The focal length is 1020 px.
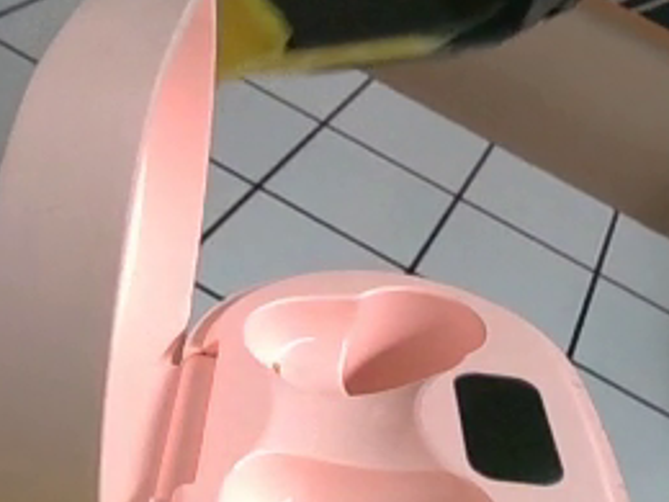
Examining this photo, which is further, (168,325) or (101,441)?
(168,325)

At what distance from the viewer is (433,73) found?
31.10 inches

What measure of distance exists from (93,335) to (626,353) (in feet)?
1.827

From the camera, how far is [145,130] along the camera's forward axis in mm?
68

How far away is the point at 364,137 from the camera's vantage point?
671mm

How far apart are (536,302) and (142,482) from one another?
530 mm

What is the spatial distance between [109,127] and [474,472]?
4.1 centimetres

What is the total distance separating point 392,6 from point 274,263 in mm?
336

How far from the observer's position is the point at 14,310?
6.4cm

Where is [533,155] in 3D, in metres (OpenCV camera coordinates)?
(0.156, -0.074, 0.789)

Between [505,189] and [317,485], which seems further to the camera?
[505,189]

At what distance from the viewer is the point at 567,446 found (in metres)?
0.089

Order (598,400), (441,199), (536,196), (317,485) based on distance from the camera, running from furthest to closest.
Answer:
(536,196), (441,199), (598,400), (317,485)

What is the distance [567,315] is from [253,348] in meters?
0.515

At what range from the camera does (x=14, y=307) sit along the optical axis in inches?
2.53

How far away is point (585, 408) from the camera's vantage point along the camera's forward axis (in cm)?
9.5

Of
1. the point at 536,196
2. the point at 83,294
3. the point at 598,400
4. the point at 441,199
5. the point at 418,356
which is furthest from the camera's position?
the point at 536,196

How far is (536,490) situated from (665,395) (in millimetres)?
518

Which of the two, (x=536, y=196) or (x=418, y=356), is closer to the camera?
(x=418, y=356)

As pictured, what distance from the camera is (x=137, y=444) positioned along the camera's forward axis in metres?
0.081

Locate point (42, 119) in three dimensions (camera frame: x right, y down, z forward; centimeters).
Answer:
(-1.9, -0.9, 6.8)

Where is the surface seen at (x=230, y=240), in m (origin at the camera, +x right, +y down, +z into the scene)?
(-0.055, -0.006, 0.540)

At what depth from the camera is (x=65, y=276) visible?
6.3 centimetres
